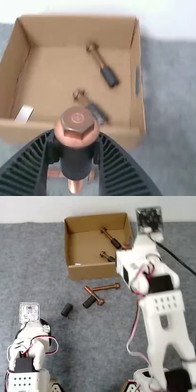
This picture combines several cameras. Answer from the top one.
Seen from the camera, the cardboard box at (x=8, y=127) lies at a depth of 10.2 in.
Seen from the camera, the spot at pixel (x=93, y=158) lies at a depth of 4.8 in.
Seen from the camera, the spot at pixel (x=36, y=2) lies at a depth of 15.3 in.
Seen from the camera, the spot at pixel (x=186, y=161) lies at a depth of 11.9 in.
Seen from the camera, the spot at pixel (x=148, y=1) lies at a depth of 14.1 in.
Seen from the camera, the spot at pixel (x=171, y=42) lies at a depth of 16.3 in.
